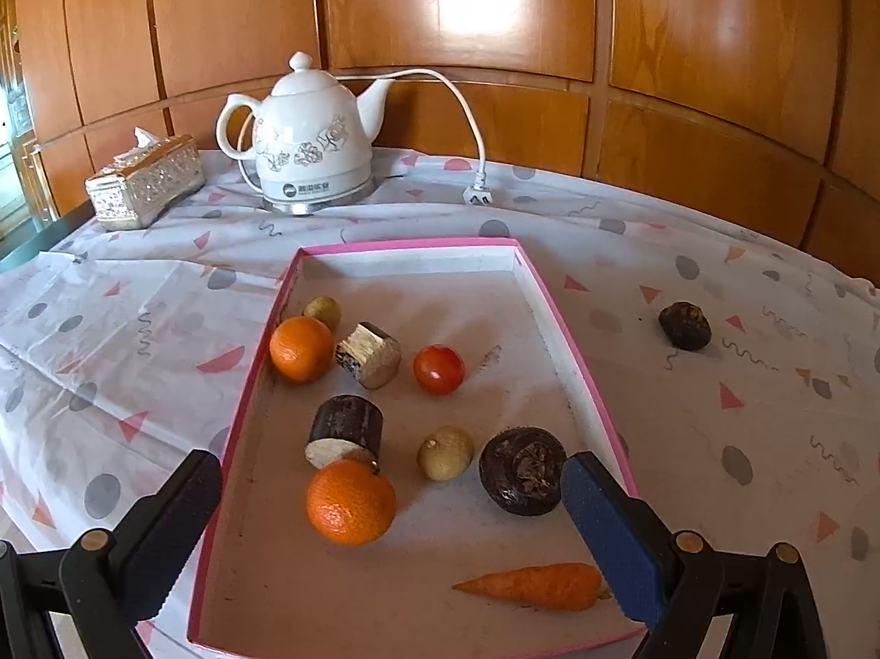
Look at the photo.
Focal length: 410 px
[request] If the photo is cropped starting at the upper edge, would the dark round fruit near x=520, y=468 be removed before the carrot?
[reply] Yes.
[request] If the dark round fruit near x=520, y=468 and the white kettle were packed in a box in reverse order from how the photo shows them, which side would the dark round fruit near x=520, y=468 be on, right or left?
[reply] Left.
[request] If the tomato near x=439, y=369 were tagged 'small' and the tissue box near x=143, y=190 tagged 'large', would the tags be wrong?
[reply] No.
[request] If this were one lens of a stereo pair, which would show the smaller disparity between left and right images: the tomato near x=439, y=369 or the carrot?
[reply] The tomato.
[request] If this photo were rotated 90 degrees counterclockwise, would the white kettle be below or above the carrot?
[reply] Below.
[request] After a quarter turn clockwise of the image, which of the tomato near x=439, y=369 or the white kettle lies closer to the left edge?
[reply] The tomato.
